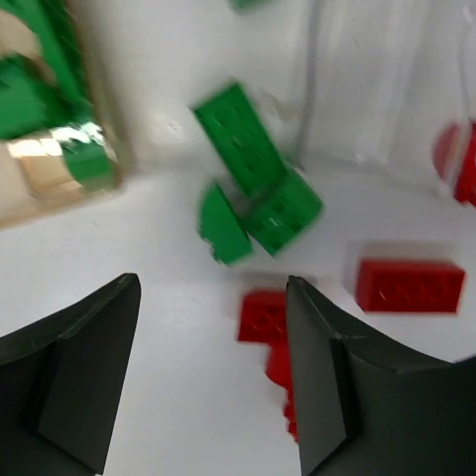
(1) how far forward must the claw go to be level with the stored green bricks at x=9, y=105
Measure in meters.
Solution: 0.079
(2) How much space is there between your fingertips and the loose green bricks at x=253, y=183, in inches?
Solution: 4.2
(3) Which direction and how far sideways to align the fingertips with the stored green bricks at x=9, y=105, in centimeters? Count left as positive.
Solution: 9.3
